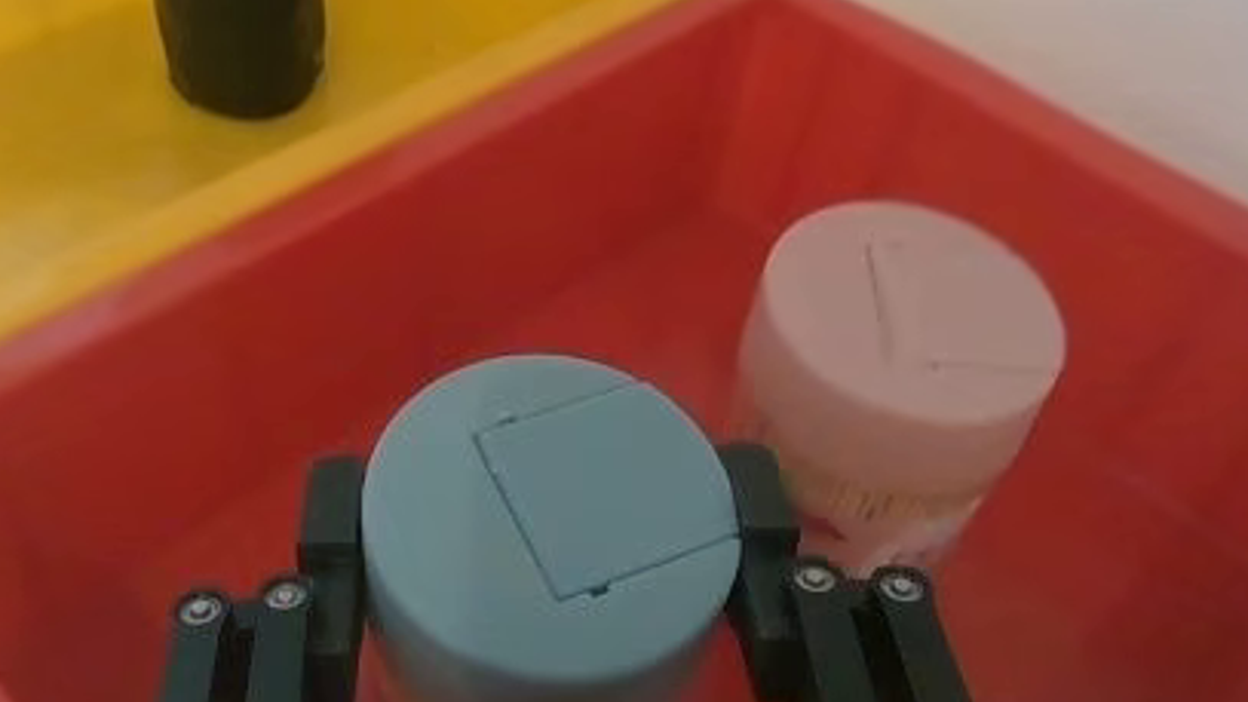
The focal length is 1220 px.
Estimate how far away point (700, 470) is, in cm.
16.8
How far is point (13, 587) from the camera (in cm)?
21.9
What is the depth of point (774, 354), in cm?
19.9
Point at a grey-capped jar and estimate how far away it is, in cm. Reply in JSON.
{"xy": [550, 516], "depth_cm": 16.3}
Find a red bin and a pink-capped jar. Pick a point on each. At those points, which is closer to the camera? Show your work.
Red bin: at (59, 669), depth ≈ 22.8 cm
Pink-capped jar: at (896, 347), depth ≈ 19.4 cm
Comparison: 19.4 < 22.8
Answer: pink-capped jar
